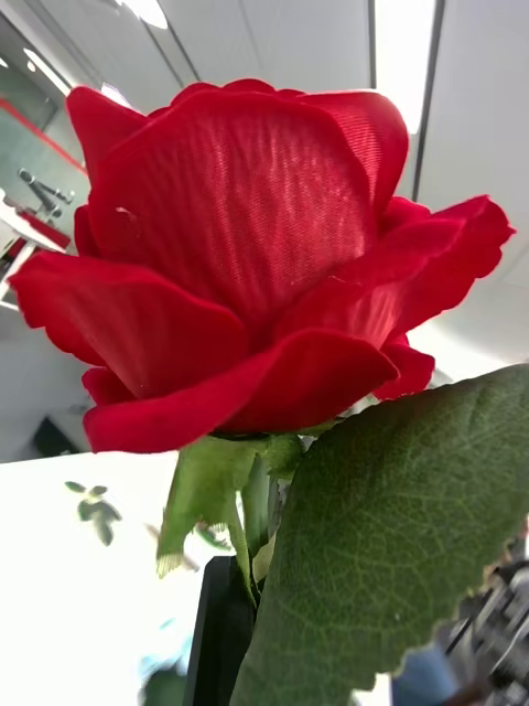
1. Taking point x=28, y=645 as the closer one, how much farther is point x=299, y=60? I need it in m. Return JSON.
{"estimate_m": 2.35}
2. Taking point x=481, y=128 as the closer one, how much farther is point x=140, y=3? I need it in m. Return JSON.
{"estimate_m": 0.78}
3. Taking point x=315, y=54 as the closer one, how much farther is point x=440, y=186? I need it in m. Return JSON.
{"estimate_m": 0.46}
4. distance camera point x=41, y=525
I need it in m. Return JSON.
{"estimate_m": 0.63}
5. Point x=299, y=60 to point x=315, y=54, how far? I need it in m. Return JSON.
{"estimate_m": 0.16}
